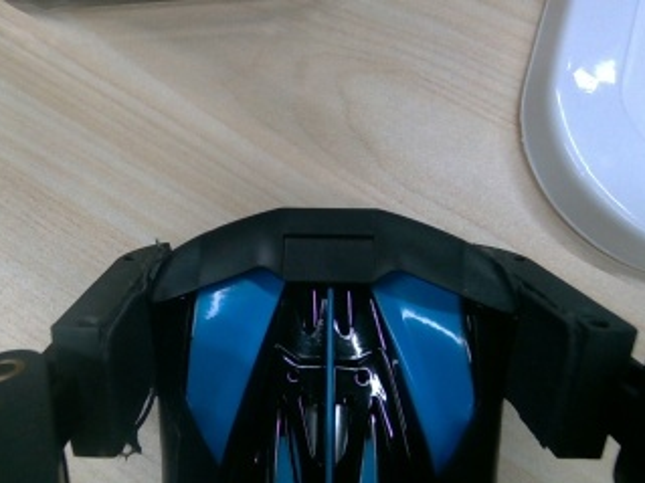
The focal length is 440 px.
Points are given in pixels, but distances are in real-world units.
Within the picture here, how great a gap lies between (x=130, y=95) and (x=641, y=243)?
0.140m

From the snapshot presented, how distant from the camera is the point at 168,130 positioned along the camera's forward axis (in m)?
0.123

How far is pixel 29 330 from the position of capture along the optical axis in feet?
0.359

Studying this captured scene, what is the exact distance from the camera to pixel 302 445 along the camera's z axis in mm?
71

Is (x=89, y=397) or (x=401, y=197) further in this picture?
(x=401, y=197)

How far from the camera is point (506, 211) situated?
0.405 feet

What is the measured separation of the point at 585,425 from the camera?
0.072m

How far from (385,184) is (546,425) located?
70 millimetres

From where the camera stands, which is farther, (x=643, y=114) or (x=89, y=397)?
(x=643, y=114)

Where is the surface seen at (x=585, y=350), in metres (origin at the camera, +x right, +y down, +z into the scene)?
(0.038, 0.016, 0.068)

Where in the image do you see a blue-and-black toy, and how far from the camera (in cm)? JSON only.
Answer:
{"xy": [328, 384], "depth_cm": 7.2}

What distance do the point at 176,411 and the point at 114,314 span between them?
0.021 meters

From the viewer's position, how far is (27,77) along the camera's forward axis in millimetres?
125

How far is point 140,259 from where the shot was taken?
0.275 feet

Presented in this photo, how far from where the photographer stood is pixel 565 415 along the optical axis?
0.072 meters

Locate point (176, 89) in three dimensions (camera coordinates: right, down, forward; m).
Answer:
(-0.043, -0.045, 0.126)

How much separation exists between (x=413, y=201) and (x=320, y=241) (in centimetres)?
5.6

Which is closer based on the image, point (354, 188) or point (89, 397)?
point (89, 397)
